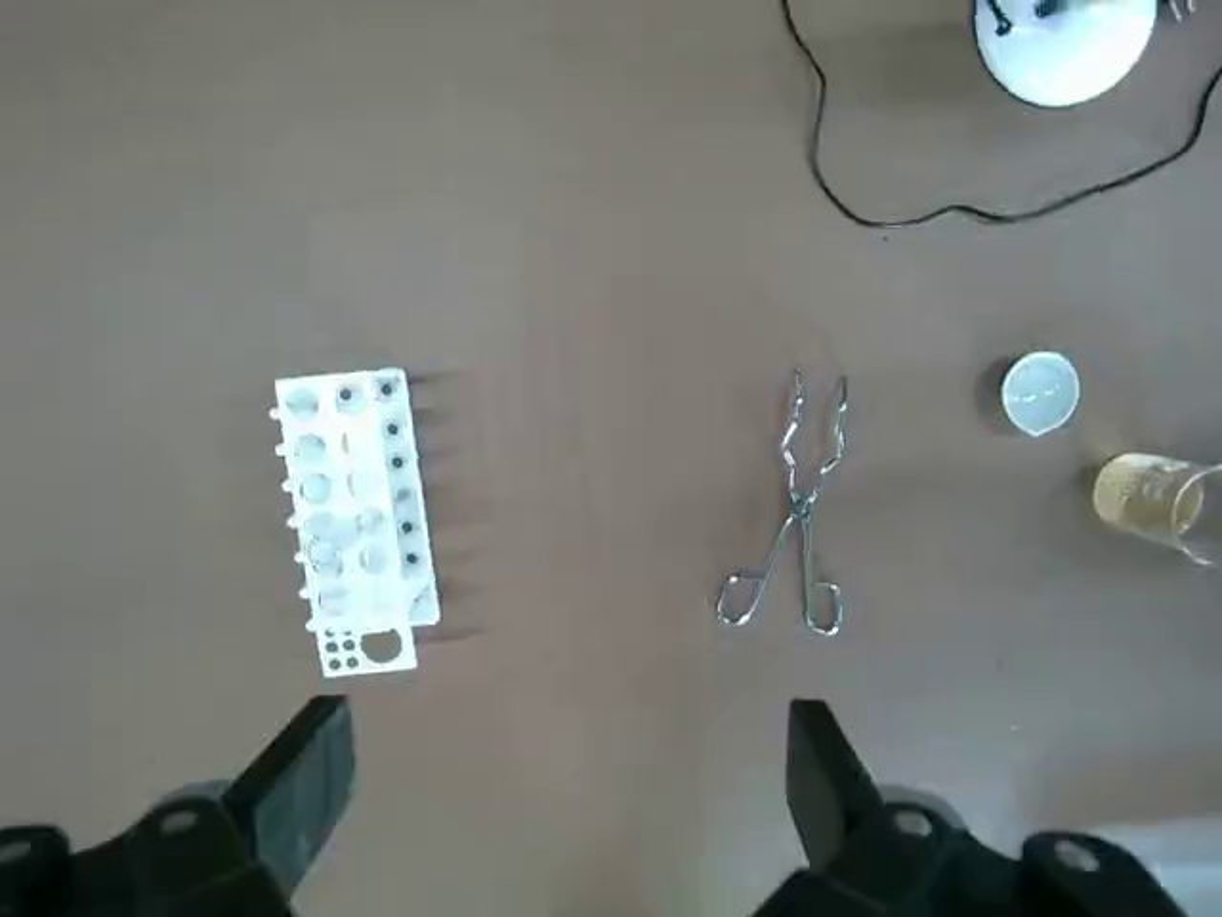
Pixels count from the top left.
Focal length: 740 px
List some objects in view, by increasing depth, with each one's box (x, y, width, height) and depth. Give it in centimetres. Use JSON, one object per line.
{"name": "white plastic test tube rack", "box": [271, 369, 168, 309], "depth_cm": 52.8}
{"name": "glass beaker", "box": [1092, 453, 130, 112], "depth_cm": 56.9}
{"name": "round white base", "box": [976, 0, 181, 107], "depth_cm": 57.3}

